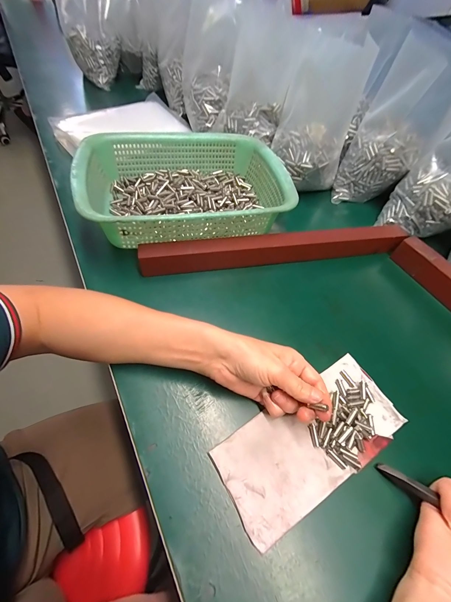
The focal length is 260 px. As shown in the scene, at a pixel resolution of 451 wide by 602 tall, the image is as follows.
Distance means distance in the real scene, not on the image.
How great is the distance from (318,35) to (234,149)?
181mm

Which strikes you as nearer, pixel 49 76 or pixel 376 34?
pixel 376 34

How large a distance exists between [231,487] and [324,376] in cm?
15.0

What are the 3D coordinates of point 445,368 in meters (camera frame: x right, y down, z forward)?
(0.381, 0.117, 0.459)

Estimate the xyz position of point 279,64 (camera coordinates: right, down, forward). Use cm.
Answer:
(8.9, -38.6, 43.2)

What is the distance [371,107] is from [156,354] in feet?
1.703

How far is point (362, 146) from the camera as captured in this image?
1.477 feet

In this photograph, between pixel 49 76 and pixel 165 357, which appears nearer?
pixel 165 357

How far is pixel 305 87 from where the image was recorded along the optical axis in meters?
0.408

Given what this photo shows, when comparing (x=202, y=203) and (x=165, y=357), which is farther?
(x=202, y=203)

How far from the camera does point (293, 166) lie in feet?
1.465

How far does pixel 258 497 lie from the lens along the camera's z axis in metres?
0.233

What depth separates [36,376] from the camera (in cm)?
58.4

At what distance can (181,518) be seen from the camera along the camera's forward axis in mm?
223

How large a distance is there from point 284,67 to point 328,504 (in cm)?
61.5

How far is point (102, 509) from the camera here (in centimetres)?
40.4

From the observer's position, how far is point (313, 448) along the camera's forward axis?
0.261m

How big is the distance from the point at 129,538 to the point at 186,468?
1.057 feet

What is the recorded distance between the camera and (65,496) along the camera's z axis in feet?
1.246

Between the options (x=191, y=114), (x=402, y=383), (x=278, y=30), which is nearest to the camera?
(x=278, y=30)

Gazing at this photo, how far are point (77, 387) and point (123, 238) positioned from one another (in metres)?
0.469

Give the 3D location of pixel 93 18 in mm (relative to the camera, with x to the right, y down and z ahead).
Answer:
(-295, -632, 591)

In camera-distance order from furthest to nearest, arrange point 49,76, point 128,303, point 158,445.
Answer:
point 49,76, point 128,303, point 158,445
